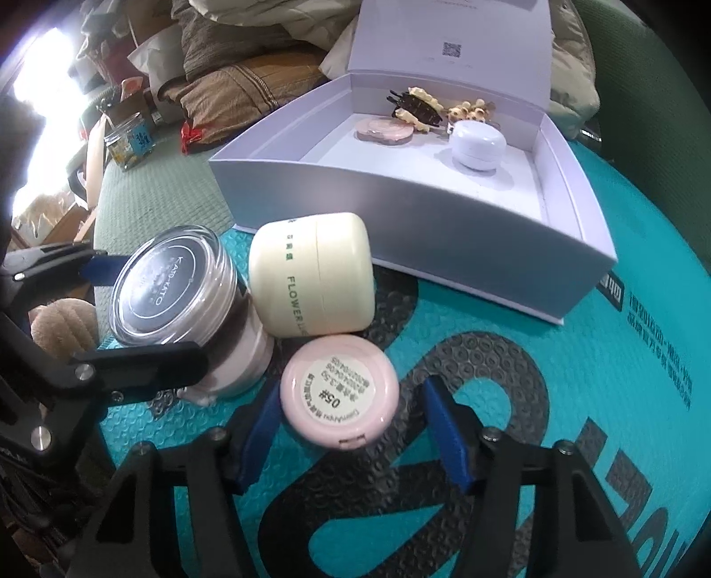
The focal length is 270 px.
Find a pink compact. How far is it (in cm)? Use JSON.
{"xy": [339, 384], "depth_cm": 10.2}
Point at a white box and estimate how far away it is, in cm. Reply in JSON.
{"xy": [519, 235], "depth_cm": 9.4}
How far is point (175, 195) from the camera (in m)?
0.22
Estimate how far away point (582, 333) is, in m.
0.12
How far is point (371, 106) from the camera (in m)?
0.25
